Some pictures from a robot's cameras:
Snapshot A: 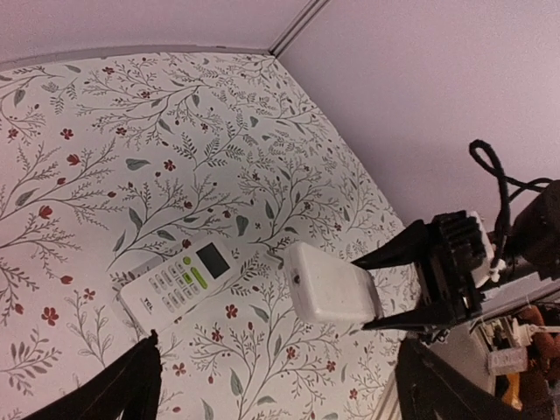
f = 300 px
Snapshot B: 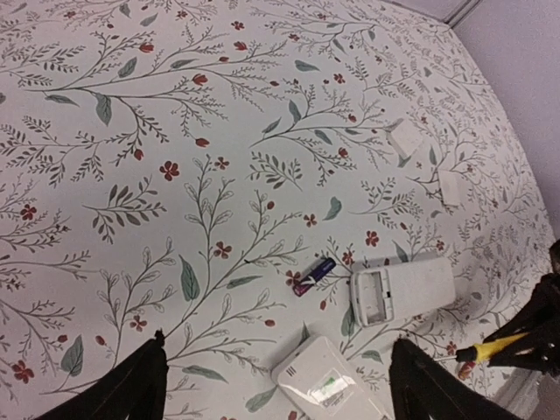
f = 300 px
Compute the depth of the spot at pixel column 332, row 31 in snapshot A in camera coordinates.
around 27.5 inches

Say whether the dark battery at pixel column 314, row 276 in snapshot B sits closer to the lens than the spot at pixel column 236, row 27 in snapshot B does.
yes

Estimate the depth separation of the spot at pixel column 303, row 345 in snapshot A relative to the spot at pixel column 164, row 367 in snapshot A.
around 4.5 inches

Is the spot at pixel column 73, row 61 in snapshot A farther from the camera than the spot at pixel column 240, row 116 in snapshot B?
yes

